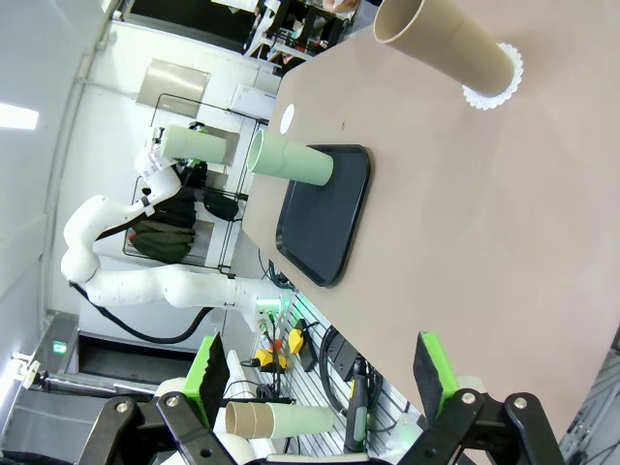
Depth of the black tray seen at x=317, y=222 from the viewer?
about 720 mm
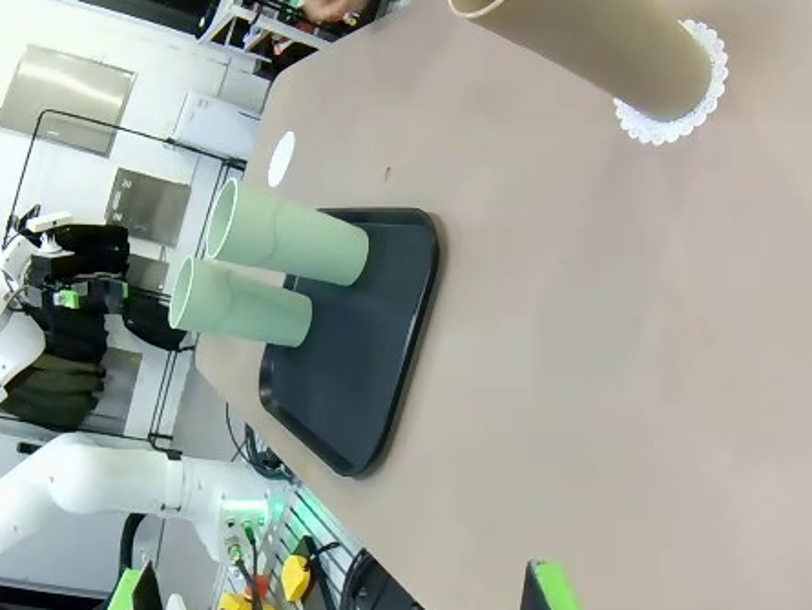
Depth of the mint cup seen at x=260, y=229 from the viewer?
about 629 mm
